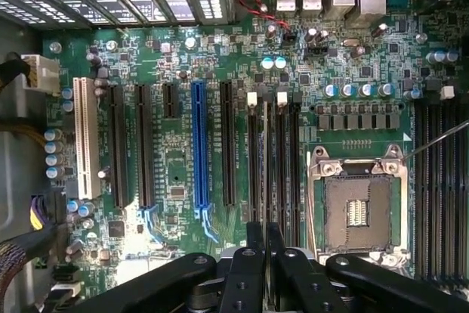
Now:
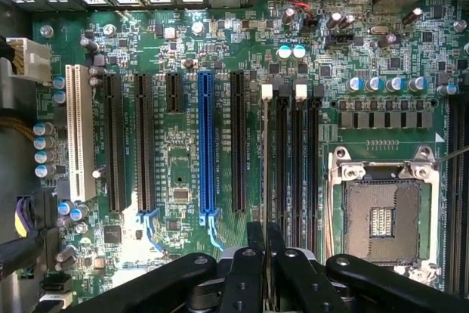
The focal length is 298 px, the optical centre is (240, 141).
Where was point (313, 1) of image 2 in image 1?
[292, 17]
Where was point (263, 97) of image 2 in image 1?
[249, 104]
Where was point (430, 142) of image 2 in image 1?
[399, 141]
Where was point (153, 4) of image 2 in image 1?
[150, 23]
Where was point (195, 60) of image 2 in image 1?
[188, 72]
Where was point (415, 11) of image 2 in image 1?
[381, 26]
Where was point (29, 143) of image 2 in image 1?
[40, 148]
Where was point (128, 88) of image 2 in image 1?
[128, 97]
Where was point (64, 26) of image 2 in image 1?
[71, 43]
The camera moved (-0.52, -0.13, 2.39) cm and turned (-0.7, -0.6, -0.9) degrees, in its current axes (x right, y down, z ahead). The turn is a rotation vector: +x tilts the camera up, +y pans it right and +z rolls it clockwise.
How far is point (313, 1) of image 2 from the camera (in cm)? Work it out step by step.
In image 1: (292, 17)
Lens distortion: small
Without the rotation = (292, 17) rotated by (0.7, 0.6, 0.9) degrees = (297, 13)
Shift in x = 297 - 313 = -16 px
Pixels from centre = 297 - 240 = 57 px
Depth = (focal length * move right - pixels from centre * move ahead) / shift = (298 * (-0.52) - 57 * 2.39) / (-16) = (-154.96 - 136.23) / (-16) = -291.19 / (-16) = 18.2 cm
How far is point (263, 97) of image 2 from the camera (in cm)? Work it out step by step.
In image 1: (249, 104)
Lens distortion: small
Without the rotation = (249, 104) rotated by (0.7, 0.6, 0.9) degrees = (253, 100)
Shift in x = 253 - 263 = -10 px
Pixels from centre = 253 - 240 = 13 px
Depth = (focal length * move right - pixels from centre * move ahead) / shift = (298 * (-0.52) - 13 * 2.39) / (-10) = (-154.96 - 31.07) / (-10) = -186.03 / (-10) = 18.6 cm
